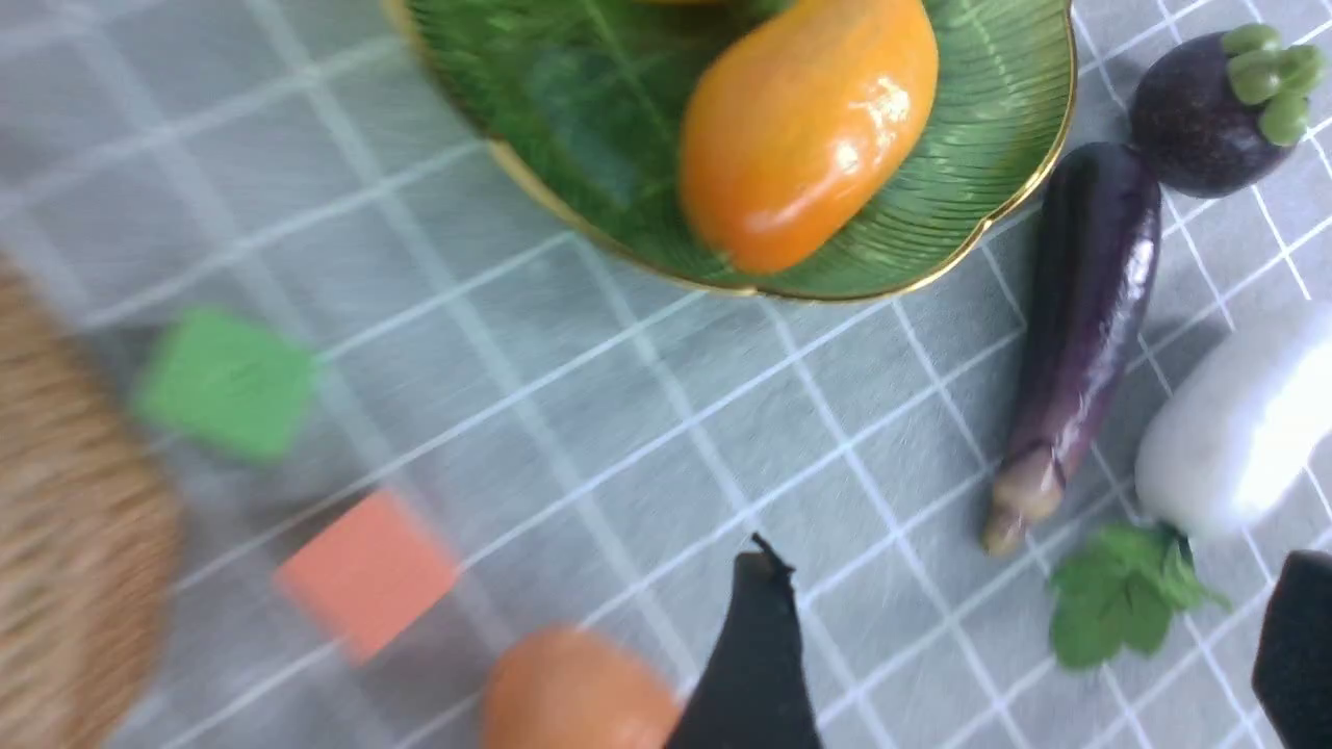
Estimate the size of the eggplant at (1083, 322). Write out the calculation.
Actual size ≈ 15.8 cm
Edge pixels: (1048, 516), (1116, 144)
Apparent size = √((1116 - 1048)² + (516 - 144)²) = 378 px
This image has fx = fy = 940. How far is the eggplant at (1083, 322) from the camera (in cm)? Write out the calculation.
Distance from the camera = focal length × actual size / apparent size = 940 × 15.8 / 378 = 39.3 cm
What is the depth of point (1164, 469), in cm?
37.7
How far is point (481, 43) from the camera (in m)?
0.322
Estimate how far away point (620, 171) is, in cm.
35.3
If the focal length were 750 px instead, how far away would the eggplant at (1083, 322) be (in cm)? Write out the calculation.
Distance from the camera = focal length × actual size / apparent size = 750 × 15.8 / 378 = 31.3 cm
